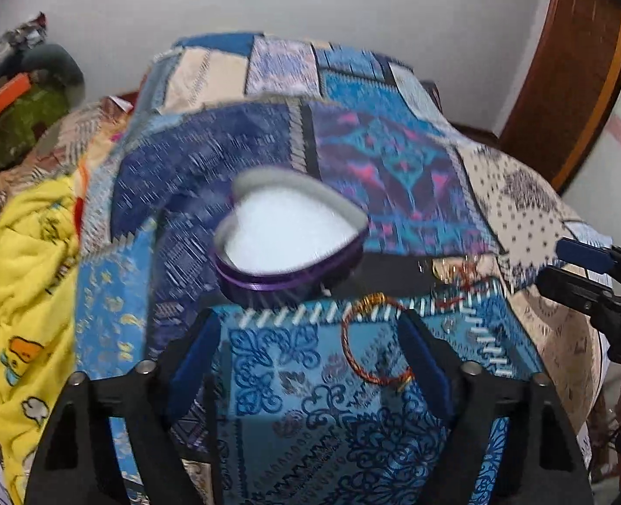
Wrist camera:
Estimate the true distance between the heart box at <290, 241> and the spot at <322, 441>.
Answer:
It's about 0.120 metres.
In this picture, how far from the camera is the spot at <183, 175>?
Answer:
Somewhere near 0.205 metres.
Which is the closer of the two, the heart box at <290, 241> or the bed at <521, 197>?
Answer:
The heart box, I think.
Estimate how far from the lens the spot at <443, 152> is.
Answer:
0.294 metres or so.
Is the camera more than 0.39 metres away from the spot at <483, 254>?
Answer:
no
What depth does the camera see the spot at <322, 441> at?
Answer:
0.114 metres, roughly.
